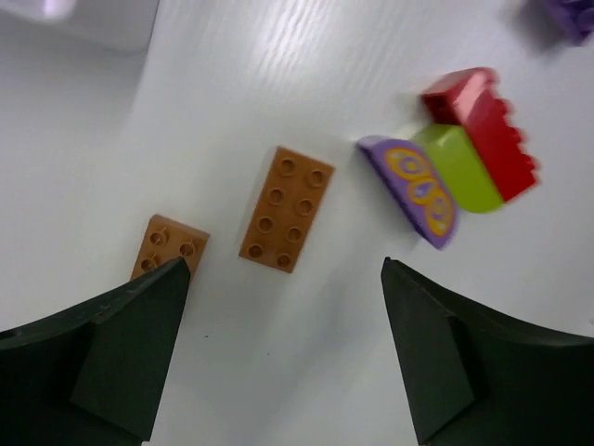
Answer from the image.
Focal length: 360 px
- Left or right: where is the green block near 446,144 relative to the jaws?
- Right, that's it.
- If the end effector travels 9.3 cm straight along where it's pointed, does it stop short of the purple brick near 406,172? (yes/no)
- No.
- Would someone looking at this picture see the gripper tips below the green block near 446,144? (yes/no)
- Yes.
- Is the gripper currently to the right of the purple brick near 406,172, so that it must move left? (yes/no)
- No.
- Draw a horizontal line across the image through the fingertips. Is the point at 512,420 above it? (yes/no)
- No.
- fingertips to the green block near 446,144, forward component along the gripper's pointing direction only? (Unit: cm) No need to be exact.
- 5 cm more.
